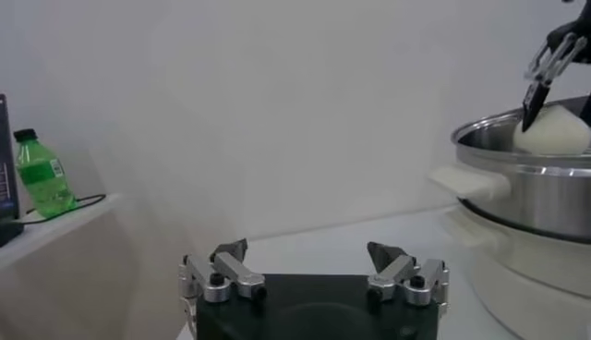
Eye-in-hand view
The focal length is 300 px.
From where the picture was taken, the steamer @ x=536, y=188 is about 26.2 cm away.
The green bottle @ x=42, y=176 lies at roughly 56.1 cm from the camera.
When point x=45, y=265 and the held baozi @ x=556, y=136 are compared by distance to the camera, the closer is the held baozi @ x=556, y=136.
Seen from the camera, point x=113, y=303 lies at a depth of 87.5 cm.
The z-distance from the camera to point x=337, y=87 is 63.2 cm.
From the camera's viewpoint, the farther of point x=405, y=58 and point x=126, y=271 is point x=126, y=271.
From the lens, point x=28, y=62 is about 69.2 cm away.
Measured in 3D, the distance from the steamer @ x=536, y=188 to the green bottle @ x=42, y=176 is 74.8 cm.
